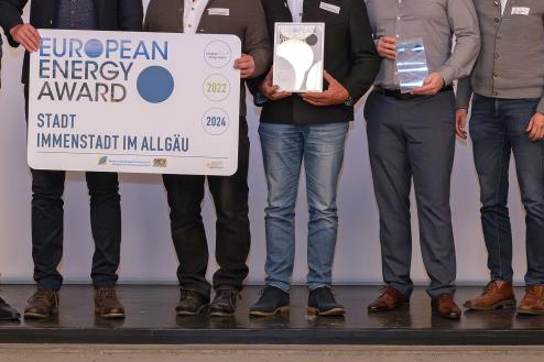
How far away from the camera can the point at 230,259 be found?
166 inches

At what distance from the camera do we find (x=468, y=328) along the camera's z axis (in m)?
3.78

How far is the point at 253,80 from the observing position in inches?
165

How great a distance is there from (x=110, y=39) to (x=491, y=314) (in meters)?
1.96

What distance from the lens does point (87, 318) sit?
4071mm

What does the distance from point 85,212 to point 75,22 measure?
1.75m

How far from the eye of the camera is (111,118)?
13.5 feet

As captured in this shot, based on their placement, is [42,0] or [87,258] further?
[87,258]

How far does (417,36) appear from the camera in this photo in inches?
163

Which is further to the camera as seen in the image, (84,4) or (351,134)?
(351,134)

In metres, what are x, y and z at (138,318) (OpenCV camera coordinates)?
(-0.54, 0.56, 4.09)

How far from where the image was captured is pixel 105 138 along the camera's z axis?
4100mm

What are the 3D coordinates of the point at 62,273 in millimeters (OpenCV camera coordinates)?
(-1172, 517, 5622)

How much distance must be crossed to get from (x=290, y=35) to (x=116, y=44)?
715 mm

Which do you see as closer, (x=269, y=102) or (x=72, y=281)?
(x=269, y=102)

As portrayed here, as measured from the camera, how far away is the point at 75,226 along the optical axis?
5.65 meters

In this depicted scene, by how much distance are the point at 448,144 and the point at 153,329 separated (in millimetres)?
1449

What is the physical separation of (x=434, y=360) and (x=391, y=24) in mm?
1417

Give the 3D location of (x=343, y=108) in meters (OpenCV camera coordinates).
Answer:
(0.29, -0.30, 4.11)

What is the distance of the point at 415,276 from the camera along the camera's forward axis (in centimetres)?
557

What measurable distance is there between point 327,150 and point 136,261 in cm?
191
